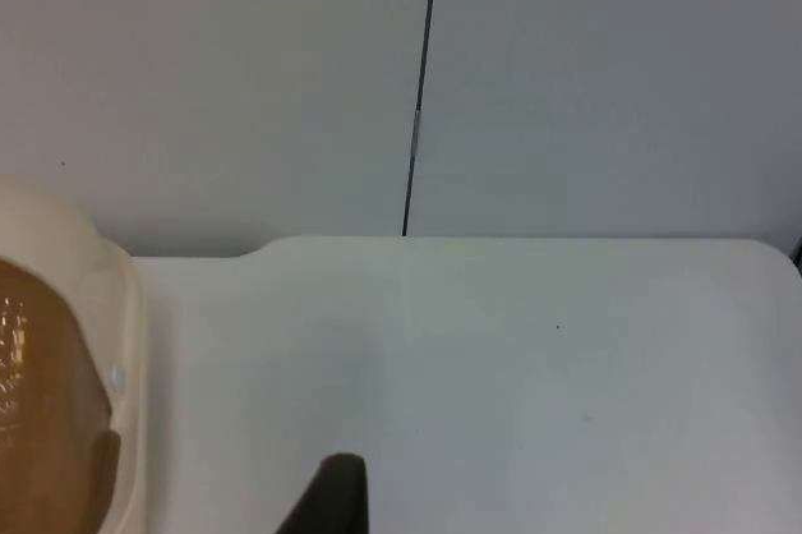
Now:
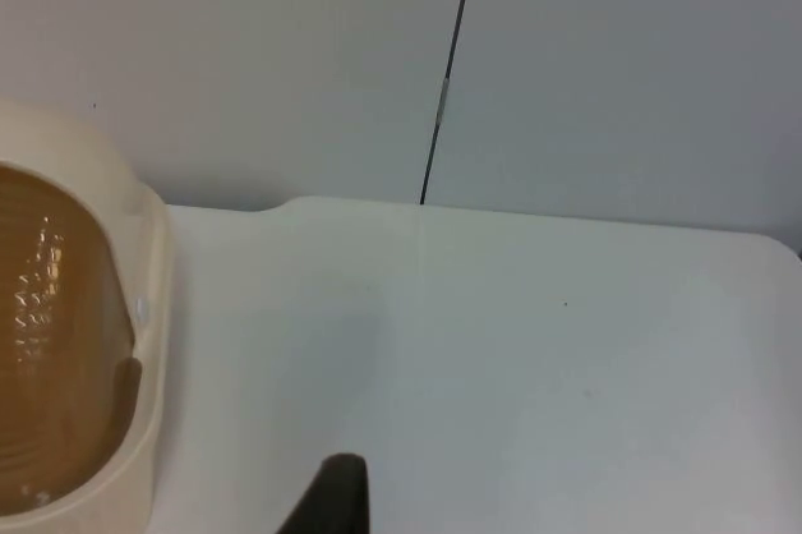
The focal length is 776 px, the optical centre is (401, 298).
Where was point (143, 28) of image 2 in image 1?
[105, 83]
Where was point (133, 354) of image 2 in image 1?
[110, 426]
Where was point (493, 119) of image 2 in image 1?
[469, 146]
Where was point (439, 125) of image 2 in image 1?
[415, 156]
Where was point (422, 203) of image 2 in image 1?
[404, 235]
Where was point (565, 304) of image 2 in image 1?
[557, 327]
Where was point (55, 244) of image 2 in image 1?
[17, 326]
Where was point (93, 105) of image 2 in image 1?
[62, 163]
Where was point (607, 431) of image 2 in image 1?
[610, 456]
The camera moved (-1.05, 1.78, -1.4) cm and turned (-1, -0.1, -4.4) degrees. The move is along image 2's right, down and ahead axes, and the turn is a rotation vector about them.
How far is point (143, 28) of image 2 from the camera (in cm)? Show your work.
Same point in image 1: (105, 83)
Lens distortion: small
Corrected for the turn = (105, 83) rotated by (1, 0.1, 4.4) degrees = (123, 46)
Disparity in x = 123 - 143 = -20 px
Pixels from centre = 123 - 401 = -278 px
Depth = (focal length * move right - pixels from centre * move ahead) / disparity = (776 * (-1.05) - (-278) * (-1.4)) / (-20) = (-814.8 - 389.2) / (-20) = -1204 / (-20) = 60.2 cm
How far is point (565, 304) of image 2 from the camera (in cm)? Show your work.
Same point in image 1: (557, 327)
Lens distortion: small
Corrected for the turn = (557, 327) rotated by (1, 0.1, 4.4) degrees = (556, 325)
Disparity in y = 325 - 304 = 21 px
Pixels from centre = 325 - 298 = 27 px
Depth = (focal length * move down - pixels from centre * move ahead) / disparity = (776 * 1.78 - 27 * (-1.4)) / 21 = (1381.28 - (-37.8)) / 21 = 1419.08 / 21 = 67.6 cm
